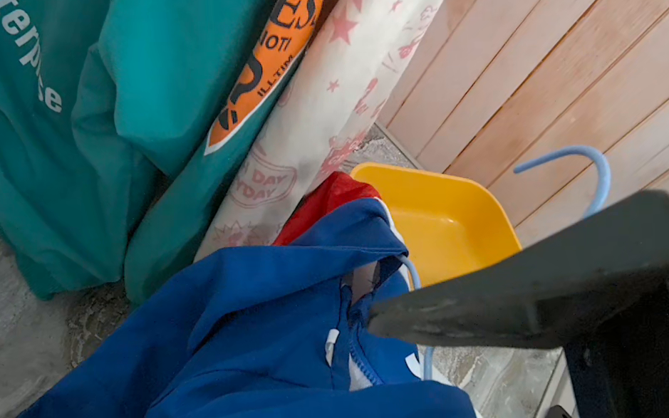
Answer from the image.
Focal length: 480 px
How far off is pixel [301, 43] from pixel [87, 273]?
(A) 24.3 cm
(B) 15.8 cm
(A) 24.3 cm
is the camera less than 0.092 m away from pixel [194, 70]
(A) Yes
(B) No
(B) No
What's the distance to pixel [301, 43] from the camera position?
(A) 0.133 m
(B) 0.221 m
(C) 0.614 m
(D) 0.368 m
(B) 0.221 m
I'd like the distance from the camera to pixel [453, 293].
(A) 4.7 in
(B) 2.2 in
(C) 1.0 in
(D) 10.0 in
(A) 4.7 in
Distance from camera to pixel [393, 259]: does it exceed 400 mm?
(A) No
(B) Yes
(A) No
